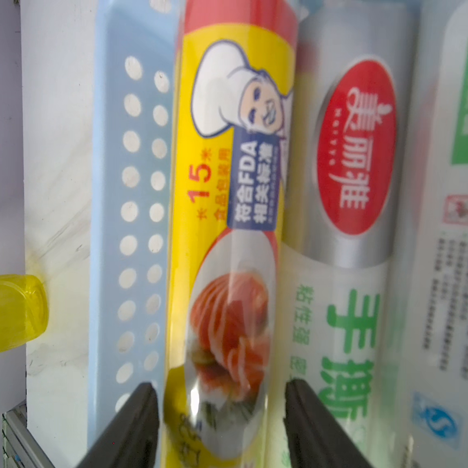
The yellow roll located at (230, 211), when compared with the light-blue basket located at (108, 211) in the photo, sits on the right.
versus the yellow roll located at (230, 211), the light-blue basket located at (108, 211) in camera depth: farther
